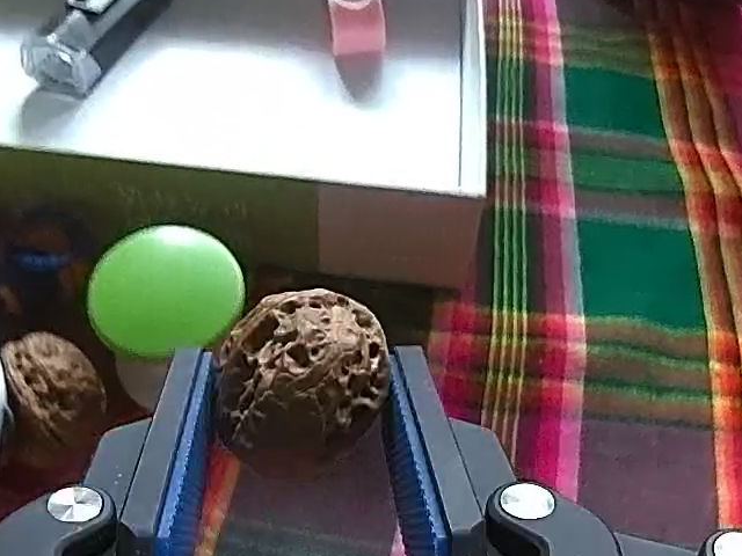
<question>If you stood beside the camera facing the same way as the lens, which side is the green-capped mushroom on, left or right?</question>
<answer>left</answer>
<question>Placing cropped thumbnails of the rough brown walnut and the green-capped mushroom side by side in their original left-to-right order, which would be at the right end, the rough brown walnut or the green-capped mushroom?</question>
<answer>the rough brown walnut</answer>
